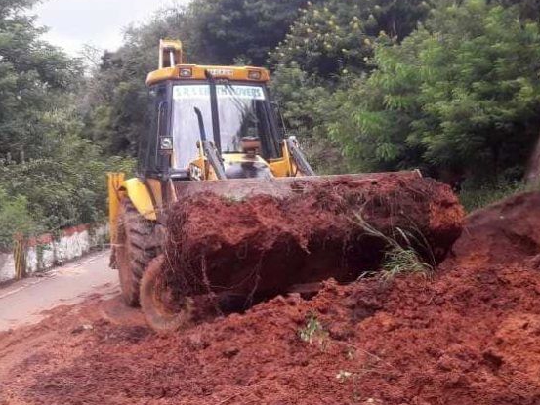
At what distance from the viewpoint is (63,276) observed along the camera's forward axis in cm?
1667

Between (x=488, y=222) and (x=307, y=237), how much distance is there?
256 centimetres

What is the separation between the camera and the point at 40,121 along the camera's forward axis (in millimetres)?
22286

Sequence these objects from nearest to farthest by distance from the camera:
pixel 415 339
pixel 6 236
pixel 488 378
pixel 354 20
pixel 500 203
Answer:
pixel 488 378 → pixel 415 339 → pixel 500 203 → pixel 6 236 → pixel 354 20

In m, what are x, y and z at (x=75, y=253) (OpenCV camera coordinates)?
(-4.92, 1.29, 21.12)

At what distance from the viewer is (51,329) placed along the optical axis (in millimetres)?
9386

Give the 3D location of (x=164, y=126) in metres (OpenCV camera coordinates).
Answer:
(-1.21, -0.88, 9.59)

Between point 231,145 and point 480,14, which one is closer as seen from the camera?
point 231,145

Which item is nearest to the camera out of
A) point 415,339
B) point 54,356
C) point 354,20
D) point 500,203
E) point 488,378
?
point 488,378

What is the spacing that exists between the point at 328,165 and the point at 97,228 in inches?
304

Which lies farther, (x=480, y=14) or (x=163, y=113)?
(x=480, y=14)

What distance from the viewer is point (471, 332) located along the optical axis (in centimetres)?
546

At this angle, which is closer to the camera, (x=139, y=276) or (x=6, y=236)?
(x=139, y=276)

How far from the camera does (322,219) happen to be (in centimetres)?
712

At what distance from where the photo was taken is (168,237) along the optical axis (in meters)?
7.11

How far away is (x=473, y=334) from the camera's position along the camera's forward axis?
5.40 m

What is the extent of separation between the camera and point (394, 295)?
255 inches

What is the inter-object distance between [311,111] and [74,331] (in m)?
14.8

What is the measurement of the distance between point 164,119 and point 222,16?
18.3 metres

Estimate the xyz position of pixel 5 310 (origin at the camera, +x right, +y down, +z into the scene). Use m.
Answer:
(-3.79, 1.56, 11.95)

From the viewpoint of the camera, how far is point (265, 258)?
7036 mm

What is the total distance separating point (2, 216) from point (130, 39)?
18465 mm

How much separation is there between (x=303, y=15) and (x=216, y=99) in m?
17.2
